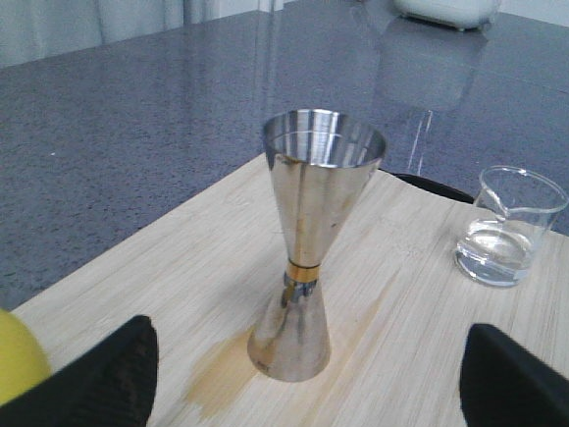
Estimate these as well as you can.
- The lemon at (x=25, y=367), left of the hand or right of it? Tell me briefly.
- The lemon at (x=25, y=367)? left.
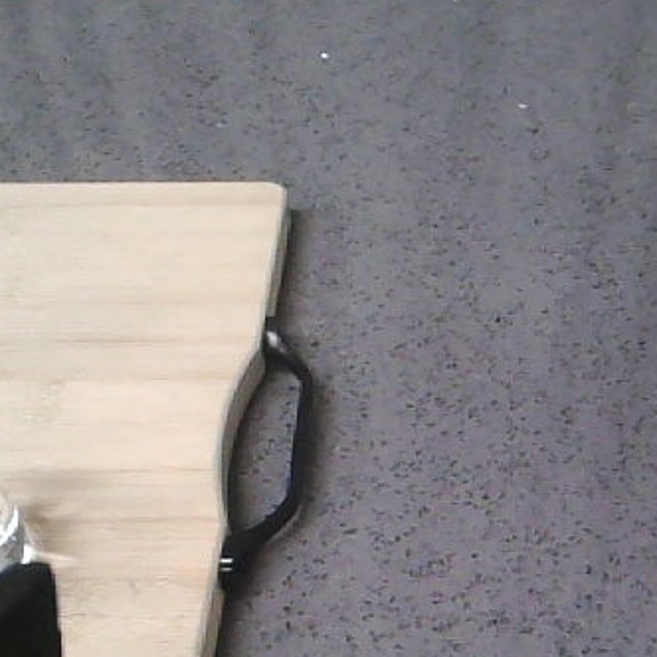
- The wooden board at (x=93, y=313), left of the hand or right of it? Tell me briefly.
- The wooden board at (x=93, y=313)? left.
